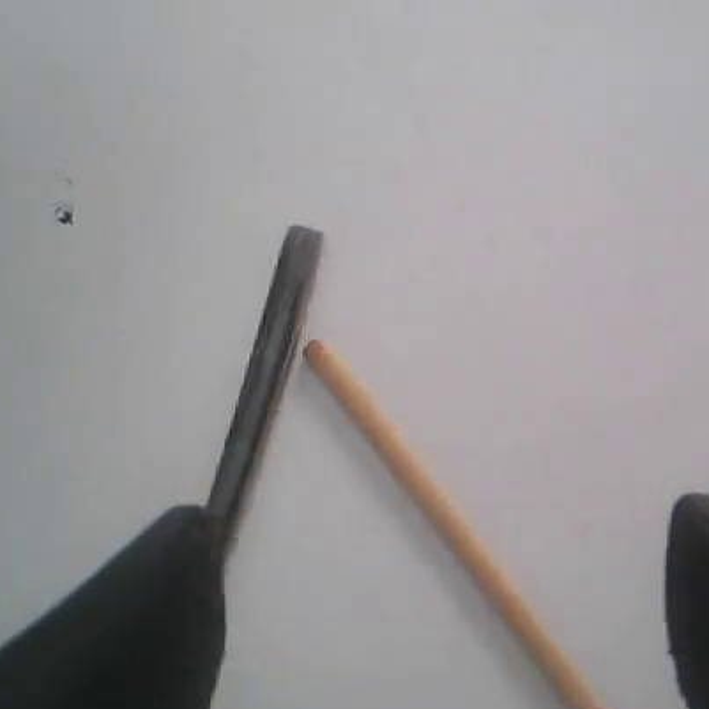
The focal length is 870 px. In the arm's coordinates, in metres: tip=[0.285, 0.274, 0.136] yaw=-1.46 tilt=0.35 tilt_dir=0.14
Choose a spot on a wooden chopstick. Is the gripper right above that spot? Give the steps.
Wooden chopstick: pixel (472, 550)
Where the gripper would land: (429, 493)
Offset right in the image ≈ 0.012 m
Offset up in the image ≈ -0.016 m
Image right, in the arm's axes = (cos(yaw), sin(yaw)) = (cos(-1.46), sin(-1.46)) = (0.111, -0.994)
Image up, in the arm's axes = (-sin(yaw), cos(yaw)) = (0.994, 0.111)
Move = offset right × image right + offset up × image up = 0.012 × (0.111, -0.994) + (-0.016) × (0.994, 0.111) = (-0.015, -0.014) m
New position = tip + move = (0.285, 0.274) + (-0.015, -0.014) = (0.270, 0.260) m
Length of the move = √((-0.015)² + (-0.014)²) = 0.021 m
Lined up (within 0.02 m)? 0.021 ≥ 0.02, so no
